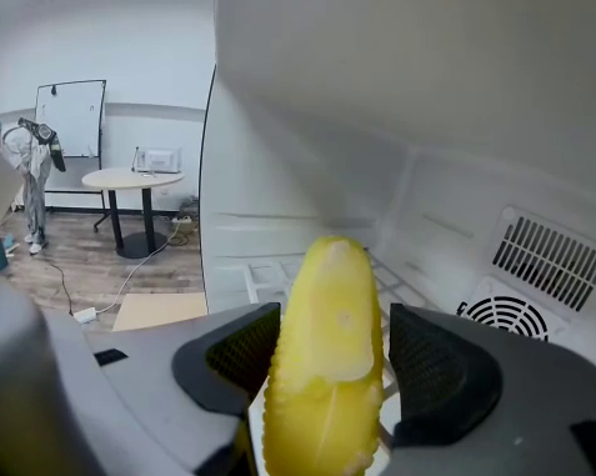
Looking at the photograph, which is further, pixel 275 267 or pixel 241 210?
pixel 275 267

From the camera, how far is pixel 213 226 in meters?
0.152

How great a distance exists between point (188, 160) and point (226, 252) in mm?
2660

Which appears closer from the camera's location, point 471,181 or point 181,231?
point 471,181

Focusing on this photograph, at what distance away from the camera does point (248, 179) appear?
141 mm

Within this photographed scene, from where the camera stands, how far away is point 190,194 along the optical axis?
95.34 inches

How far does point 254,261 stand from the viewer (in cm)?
17.9

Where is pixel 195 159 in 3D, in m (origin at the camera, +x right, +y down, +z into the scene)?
(-1.367, -0.973, 2.241)

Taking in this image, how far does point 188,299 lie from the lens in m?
0.493

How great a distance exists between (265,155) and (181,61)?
286.3 cm

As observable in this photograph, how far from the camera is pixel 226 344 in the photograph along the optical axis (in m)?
0.067

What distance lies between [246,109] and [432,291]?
233 millimetres

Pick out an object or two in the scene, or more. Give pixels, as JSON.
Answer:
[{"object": "round fan grille", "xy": [509, 317]}, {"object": "yellow corn cob", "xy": [326, 386]}, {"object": "white wire shelf", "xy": [249, 269]}]

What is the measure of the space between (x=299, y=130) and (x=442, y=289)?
7.78 inches

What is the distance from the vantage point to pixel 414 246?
182mm

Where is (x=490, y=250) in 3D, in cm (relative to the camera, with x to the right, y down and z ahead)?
(15.5, 1.7, 10.8)

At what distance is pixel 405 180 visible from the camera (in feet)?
0.597

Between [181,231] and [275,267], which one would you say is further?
[181,231]
